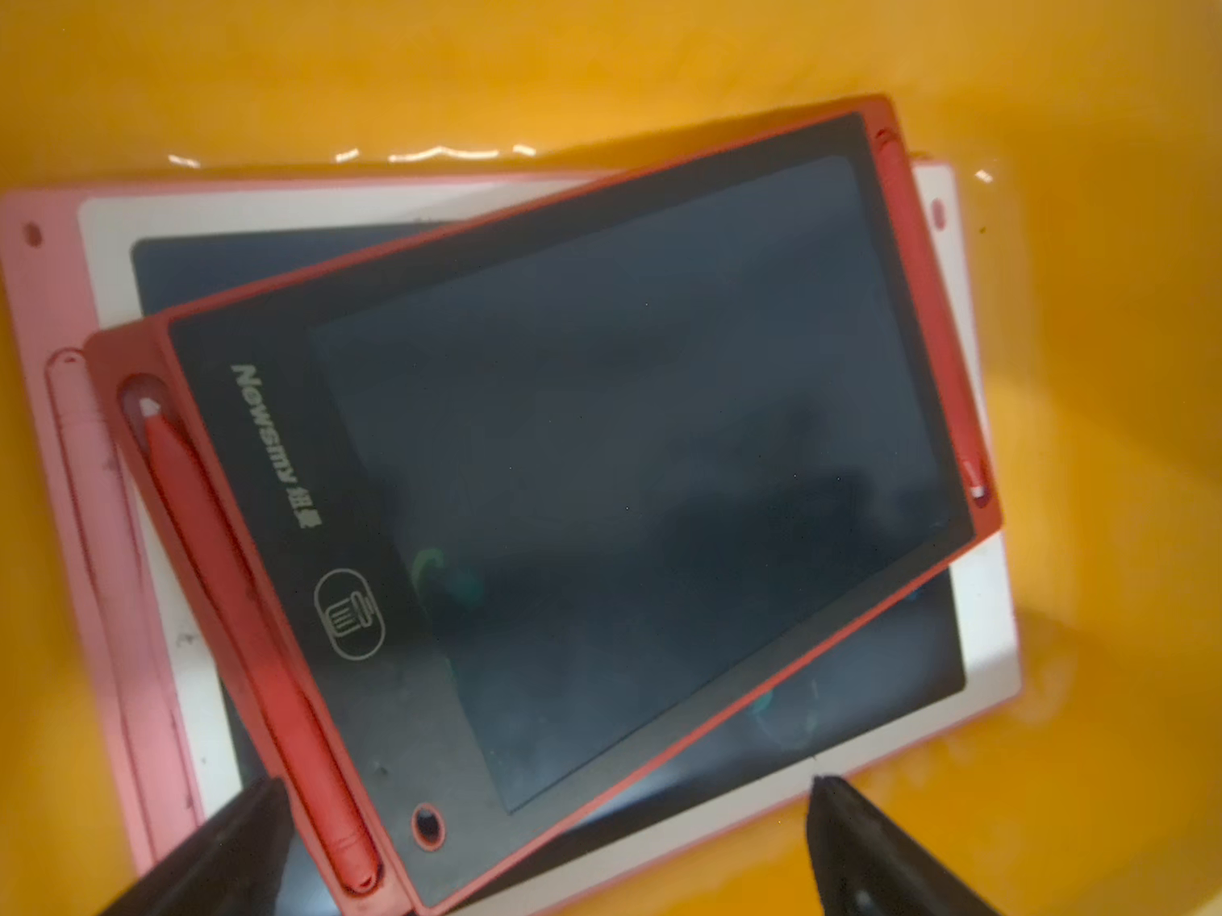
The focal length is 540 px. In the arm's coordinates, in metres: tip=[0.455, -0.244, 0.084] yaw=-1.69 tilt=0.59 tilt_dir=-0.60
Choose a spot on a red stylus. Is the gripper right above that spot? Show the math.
Red stylus: at (187, 495)
Where the gripper would land: (502, 717)
Gap right in the image ~ -0.070 m
Gap up in the image ~ 0.051 m
Image right, in the arm's axes = (cos(yaw), sin(yaw)) = (cos(-1.69), sin(-1.69)) = (-0.119, -0.993)
Image up, in the arm's axes = (-sin(yaw), cos(yaw)) = (0.993, -0.119)
Move = gap right * image right + gap up * image up = -0.070 * (-0.119, -0.993) + 0.051 * (0.993, -0.119) = (0.059, 0.063) m
New position = tip + move = (0.455, -0.244) + (0.059, 0.063) = (0.514, -0.181) m
Length of the move = sqrt(0.059**2 + 0.063**2) = 0.086 m
Lined up (within 0.02 m)? 0.086 >= 0.02, so no
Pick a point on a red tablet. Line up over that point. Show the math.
Red tablet: at (542, 465)
Where the gripper would land: (502, 717)
Gap right in the image ~ 0.010 m
Gap up in the image ~ 0.059 m
Image right, in the arm's axes = (cos(yaw), sin(yaw)) = (cos(-1.69), sin(-1.69)) = (-0.119, -0.993)
Image up, in the arm's axes = (-sin(yaw), cos(yaw)) = (0.993, -0.119)
Move = gap right * image right + gap up * image up = 0.010 * (-0.119, -0.993) + 0.059 * (0.993, -0.119) = (0.057, -0.017) m
New position = tip + move = (0.455, -0.244) + (0.057, -0.017) = (0.512, -0.261) m
Length of the move = sqrt(0.057**2 + (-0.017)**2) = 0.059 m
Lined up before moving (within 0.02 m)? 0.059 >= 0.02, so no
